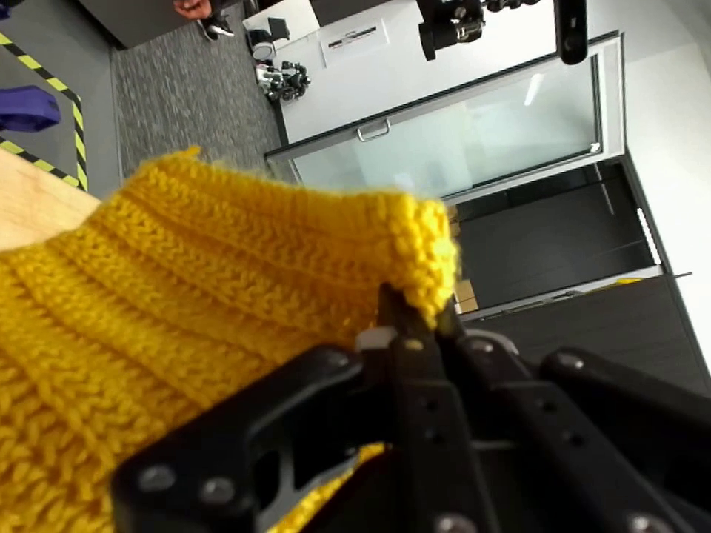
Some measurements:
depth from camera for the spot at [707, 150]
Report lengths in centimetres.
Roughly 423.4 centimetres from the viewpoint.
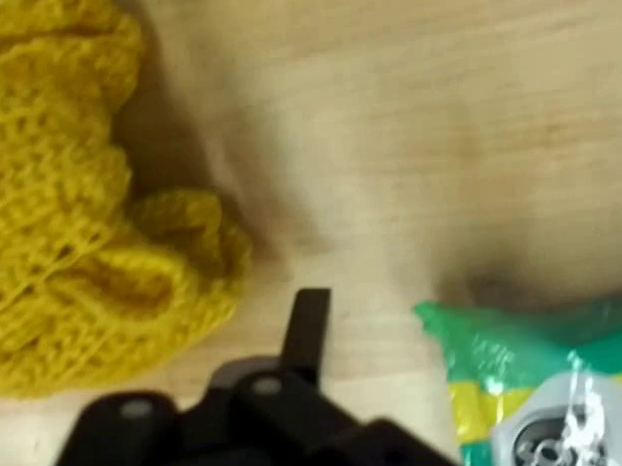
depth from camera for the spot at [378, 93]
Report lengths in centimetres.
Roughly 29.0 centimetres from the viewpoint.
